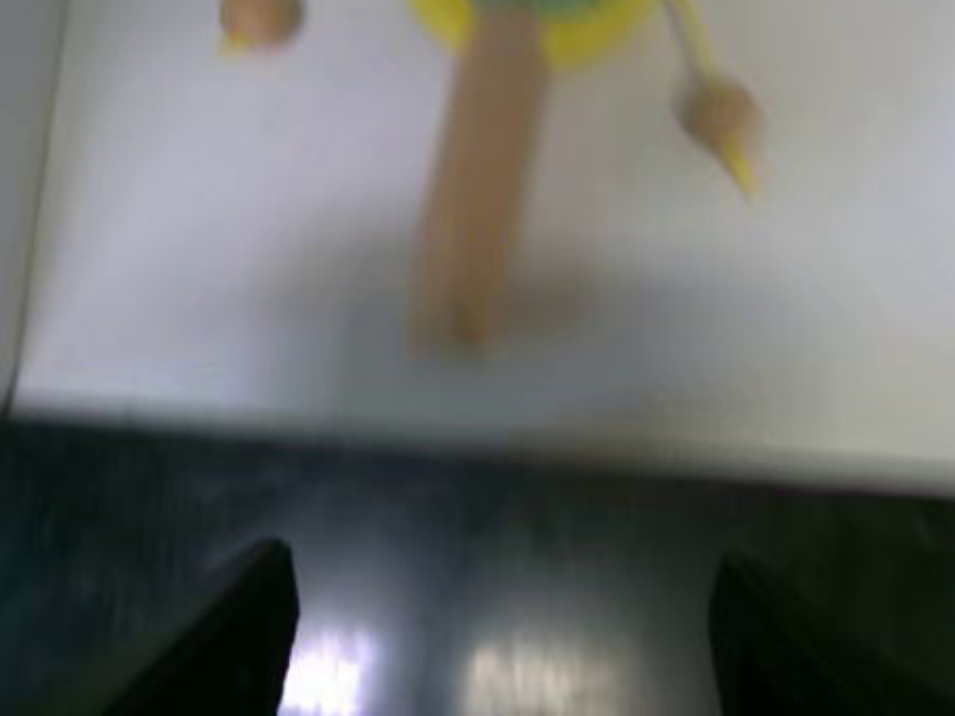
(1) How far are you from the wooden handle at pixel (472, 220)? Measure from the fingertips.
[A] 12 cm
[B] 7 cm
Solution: B
